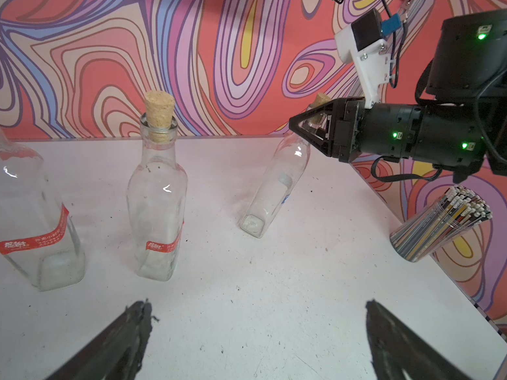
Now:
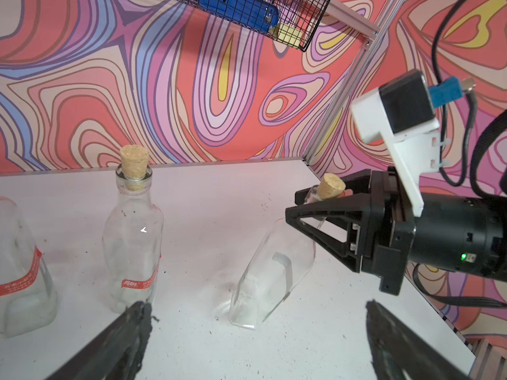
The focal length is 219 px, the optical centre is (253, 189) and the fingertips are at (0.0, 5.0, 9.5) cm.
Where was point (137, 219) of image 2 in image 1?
[161, 176]
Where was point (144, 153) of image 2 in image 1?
[169, 100]
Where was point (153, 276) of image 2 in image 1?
[176, 241]
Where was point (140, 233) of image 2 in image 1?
[164, 193]
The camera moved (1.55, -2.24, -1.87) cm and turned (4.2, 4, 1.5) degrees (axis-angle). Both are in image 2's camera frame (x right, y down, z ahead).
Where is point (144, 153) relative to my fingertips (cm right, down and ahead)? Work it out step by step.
Same point in image 1: (169, 100)
Lens distortion: small, but non-square pixels can throw off triangulation
Depth: about 19.4 cm
Right of the camera: about -9.7 cm
Down from the camera: about -3.0 cm
Offset = (right, down, depth) - fingertips = (-9.7, -3.0, 19.4) - (0.0, 5.0, 9.5) = (-9.7, -8.0, 9.9) cm
Would closing now pinch that exact spot? no
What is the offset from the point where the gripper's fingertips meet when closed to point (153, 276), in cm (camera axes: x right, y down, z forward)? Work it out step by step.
Same point in image 1: (176, 241)
Lens distortion: small, but non-square pixels can throw off triangulation
Depth: about 29.1 cm
Right of the camera: about -13.3 cm
Down from the camera: about 10.8 cm
Offset = (right, down, depth) - fingertips = (-13.3, 10.8, 29.1) - (0.0, 5.0, 9.5) = (-13.3, 5.8, 19.6) cm
Would closing now pinch that exact spot? no
